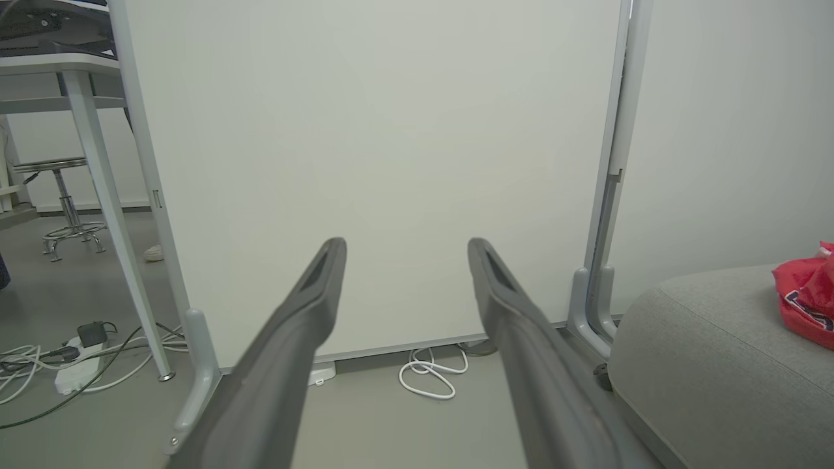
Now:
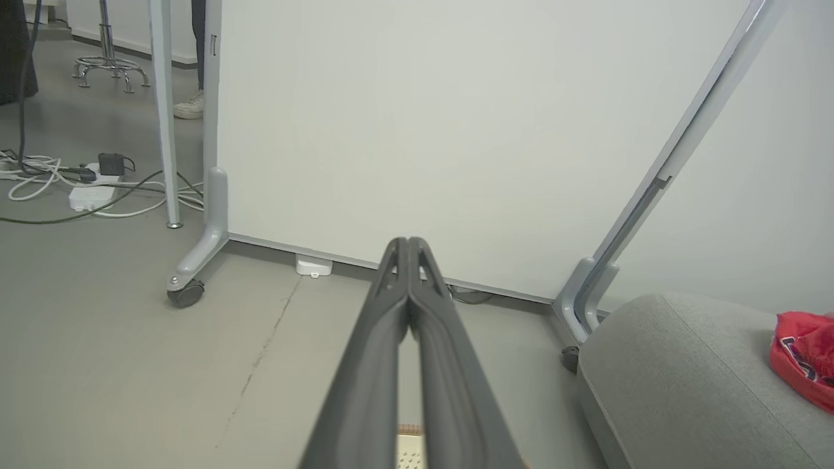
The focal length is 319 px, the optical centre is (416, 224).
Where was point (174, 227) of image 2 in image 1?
[167, 378]
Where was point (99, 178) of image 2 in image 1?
[82, 352]
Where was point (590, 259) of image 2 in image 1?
[583, 269]
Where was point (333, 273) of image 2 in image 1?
[339, 373]
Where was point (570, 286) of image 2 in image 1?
[576, 302]
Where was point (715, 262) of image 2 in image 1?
[700, 229]
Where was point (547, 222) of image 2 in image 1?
[526, 250]
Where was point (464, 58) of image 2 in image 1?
[390, 135]
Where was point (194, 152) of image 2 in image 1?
[174, 291]
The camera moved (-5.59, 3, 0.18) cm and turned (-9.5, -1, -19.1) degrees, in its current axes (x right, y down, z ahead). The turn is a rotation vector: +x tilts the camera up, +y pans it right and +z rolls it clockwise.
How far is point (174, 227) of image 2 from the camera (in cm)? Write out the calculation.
Same point in image 1: (167, 378)
Lens distortion: too large to triangulate
Depth ≈ 86.8 cm
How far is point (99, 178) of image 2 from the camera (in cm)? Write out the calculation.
Same point in image 1: (82, 352)
Lens distortion: too large to triangulate
Depth ≈ 91.9 cm
